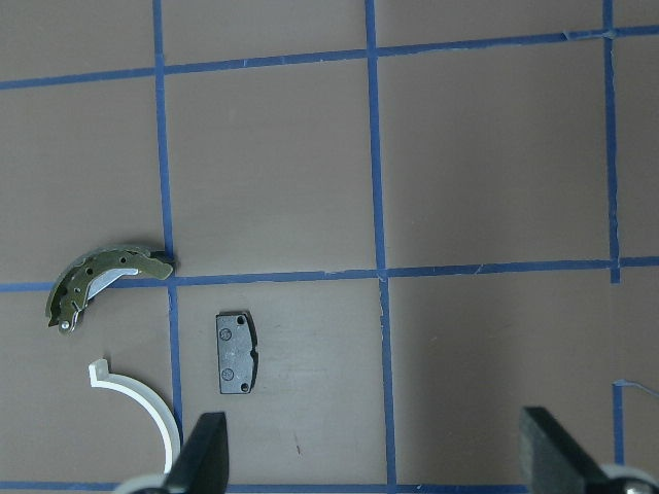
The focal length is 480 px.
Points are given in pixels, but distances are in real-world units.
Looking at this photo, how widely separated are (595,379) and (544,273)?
124mm

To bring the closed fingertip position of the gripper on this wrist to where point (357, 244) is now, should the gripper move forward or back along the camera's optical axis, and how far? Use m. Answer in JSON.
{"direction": "forward", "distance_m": 0.362}

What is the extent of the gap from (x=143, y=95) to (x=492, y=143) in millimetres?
390

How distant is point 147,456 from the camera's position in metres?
0.552

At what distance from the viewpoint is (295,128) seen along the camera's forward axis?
0.525 m

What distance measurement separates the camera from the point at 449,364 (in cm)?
51.7

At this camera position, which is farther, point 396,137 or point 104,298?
point 104,298

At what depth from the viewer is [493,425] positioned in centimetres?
51.4

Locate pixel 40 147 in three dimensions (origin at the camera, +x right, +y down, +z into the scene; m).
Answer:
(-0.339, -0.118, 0.553)

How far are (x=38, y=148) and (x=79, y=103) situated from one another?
0.238ft

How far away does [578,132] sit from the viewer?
49.8 centimetres

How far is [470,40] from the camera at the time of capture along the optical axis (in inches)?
19.90

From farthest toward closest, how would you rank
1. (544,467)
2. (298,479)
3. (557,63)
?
(298,479) → (557,63) → (544,467)

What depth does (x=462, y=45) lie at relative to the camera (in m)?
0.506

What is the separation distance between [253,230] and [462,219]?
22.9 cm

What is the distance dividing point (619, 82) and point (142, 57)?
1.690ft

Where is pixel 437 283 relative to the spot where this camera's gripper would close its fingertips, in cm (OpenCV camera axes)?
(10.1, -2.0, 35.5)

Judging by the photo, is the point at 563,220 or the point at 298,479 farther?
the point at 298,479

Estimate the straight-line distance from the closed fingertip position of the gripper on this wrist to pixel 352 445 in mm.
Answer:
402

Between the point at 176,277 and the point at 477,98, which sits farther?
the point at 176,277

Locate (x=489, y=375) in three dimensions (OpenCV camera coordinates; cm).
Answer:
(16.9, 13.6, 51.3)

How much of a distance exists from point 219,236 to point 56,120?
9.25 inches

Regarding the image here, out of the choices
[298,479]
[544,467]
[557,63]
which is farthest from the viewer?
[298,479]

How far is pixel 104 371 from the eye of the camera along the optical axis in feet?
1.790

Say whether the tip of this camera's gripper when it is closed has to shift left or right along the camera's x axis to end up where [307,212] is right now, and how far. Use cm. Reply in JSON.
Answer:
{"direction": "left", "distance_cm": 4.0}

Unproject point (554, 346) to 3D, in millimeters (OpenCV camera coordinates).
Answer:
(235, 103, 506)

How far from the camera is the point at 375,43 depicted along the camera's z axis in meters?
0.515
